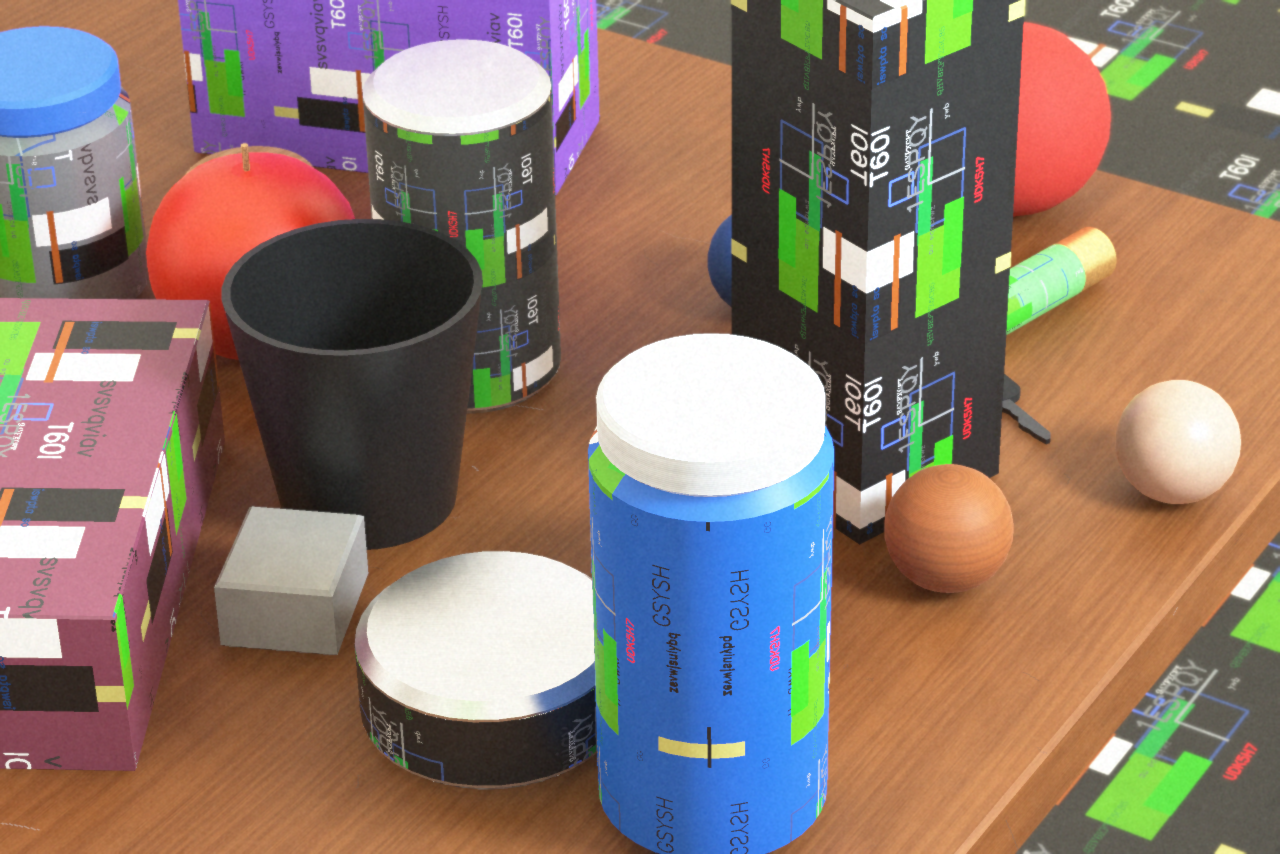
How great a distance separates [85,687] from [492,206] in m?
0.24

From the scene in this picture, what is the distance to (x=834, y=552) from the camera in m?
1.09

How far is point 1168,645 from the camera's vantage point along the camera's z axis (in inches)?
42.44

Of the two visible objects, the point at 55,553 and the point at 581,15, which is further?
the point at 581,15

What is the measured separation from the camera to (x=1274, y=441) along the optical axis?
1145 mm

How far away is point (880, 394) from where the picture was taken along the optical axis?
1068 millimetres

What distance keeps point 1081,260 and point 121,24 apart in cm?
46.7

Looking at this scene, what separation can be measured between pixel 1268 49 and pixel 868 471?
229.8cm

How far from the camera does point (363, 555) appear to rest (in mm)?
1077

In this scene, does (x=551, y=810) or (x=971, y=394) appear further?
(x=971, y=394)

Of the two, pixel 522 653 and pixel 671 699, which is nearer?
pixel 671 699

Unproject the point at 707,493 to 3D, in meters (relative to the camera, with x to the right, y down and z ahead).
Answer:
(0.019, 0.018, 0.885)

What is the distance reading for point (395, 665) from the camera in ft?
3.25

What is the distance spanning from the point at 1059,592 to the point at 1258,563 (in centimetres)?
151.7

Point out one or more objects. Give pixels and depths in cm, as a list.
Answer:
- can (477, 192): 111.3 cm
- ball (948, 528): 104.7 cm

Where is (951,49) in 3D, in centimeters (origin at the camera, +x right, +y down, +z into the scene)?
(9.8, -11.9, 101.5)

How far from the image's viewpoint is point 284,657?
105.1cm

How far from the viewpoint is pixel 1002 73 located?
40.78 inches
